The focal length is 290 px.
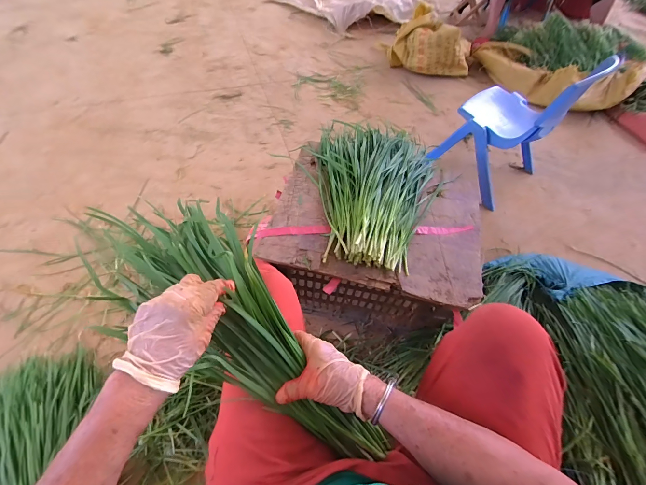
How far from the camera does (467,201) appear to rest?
767 mm

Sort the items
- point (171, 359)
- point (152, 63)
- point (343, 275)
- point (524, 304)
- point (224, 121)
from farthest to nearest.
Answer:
1. point (152, 63)
2. point (224, 121)
3. point (524, 304)
4. point (343, 275)
5. point (171, 359)

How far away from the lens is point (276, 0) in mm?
2056

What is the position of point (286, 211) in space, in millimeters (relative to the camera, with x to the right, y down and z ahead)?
(-87, -75, 708)

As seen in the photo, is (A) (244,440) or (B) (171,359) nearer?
(B) (171,359)

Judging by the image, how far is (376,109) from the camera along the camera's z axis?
1461mm

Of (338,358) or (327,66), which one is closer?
(338,358)

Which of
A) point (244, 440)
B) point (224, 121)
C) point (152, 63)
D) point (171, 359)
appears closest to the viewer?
point (171, 359)

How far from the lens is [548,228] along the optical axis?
3.679 ft

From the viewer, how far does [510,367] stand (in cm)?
38.7

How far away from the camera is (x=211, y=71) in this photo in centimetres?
152.1

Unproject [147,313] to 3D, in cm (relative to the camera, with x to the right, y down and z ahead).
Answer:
(-19.4, 7.9, 32.5)

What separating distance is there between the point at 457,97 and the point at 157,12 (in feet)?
6.124

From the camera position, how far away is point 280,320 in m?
0.423

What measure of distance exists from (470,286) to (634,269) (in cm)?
98.0

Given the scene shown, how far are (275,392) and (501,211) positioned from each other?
115.1 cm

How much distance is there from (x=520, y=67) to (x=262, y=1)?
5.590ft

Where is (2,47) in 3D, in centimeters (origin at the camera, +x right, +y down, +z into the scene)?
(-166.6, -101.3, 152.6)

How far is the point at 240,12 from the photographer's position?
1.894 m

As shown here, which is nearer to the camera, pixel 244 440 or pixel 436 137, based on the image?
pixel 244 440

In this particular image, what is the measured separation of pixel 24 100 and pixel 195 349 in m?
1.705

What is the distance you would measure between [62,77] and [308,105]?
1183 millimetres

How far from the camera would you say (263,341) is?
408mm
